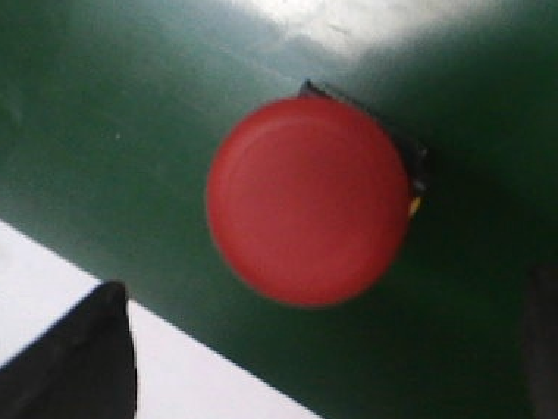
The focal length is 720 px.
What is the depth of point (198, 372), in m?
0.293
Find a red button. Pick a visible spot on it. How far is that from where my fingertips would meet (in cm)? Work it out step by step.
Where the fingertips would meet: at (338, 331), depth ≈ 11.7 cm
Red button: at (306, 183), depth ≈ 13.0 cm
Ahead = object depth - fingertip depth = 13.0 - 11.7 = 1.3 cm
Right of the fingertips ≈ -0.5 cm
Down from the fingertips ≈ -2.3 cm
Total distance = sqrt(ahead^2 + right^2 + down^2) = sqrt(1.3^2 + (-0.5)^2 + (-2.3)^2) = 2.7 cm
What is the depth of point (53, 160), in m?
0.221
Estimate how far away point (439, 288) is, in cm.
20.6
